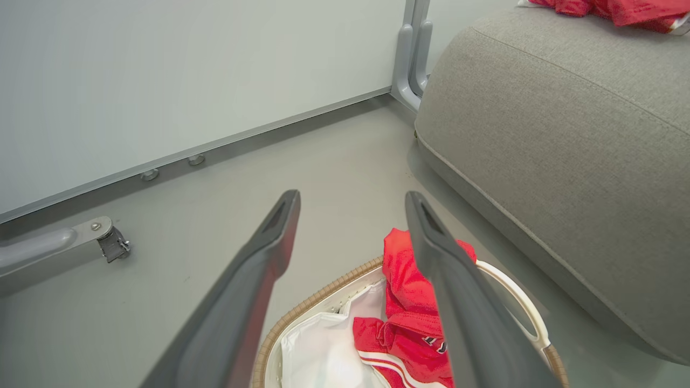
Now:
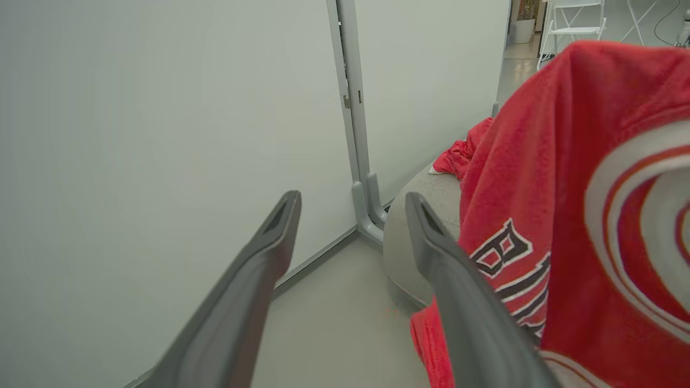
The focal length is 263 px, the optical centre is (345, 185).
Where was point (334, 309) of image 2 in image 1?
[346, 163]
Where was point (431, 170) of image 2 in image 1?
[521, 2]
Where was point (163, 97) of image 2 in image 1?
out of view
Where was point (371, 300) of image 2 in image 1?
[388, 164]
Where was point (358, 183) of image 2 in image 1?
[408, 27]
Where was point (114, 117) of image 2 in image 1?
out of view
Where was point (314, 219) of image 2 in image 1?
[346, 56]
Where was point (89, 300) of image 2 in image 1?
[72, 60]
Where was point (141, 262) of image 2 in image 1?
[134, 28]
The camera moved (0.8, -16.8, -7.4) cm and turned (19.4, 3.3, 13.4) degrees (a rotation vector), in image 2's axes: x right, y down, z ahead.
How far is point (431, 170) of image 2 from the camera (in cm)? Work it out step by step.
Same point in image 1: (521, 2)
Lens distortion: too large to triangulate
Estimated depth ≈ 58.3 cm
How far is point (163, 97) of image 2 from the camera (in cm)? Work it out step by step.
Same point in image 1: out of view, so can't triangulate
Estimated depth ≈ 43.3 cm
